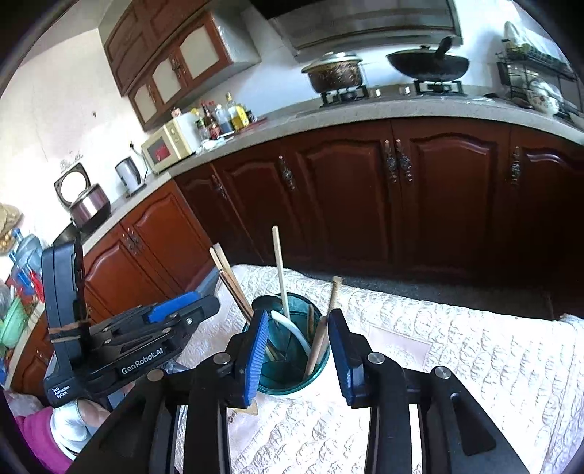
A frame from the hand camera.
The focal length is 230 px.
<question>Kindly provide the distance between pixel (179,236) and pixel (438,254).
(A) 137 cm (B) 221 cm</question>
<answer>(A) 137 cm</answer>
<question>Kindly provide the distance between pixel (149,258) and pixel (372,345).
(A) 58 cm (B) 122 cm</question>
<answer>(B) 122 cm</answer>
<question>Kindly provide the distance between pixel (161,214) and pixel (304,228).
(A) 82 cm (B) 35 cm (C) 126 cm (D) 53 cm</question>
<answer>(A) 82 cm</answer>
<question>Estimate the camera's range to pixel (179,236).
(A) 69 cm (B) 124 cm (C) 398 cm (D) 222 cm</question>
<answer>(B) 124 cm</answer>
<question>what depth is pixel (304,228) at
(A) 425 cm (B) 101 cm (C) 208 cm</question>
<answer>(B) 101 cm</answer>
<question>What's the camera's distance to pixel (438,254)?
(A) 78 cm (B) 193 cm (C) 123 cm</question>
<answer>(A) 78 cm</answer>
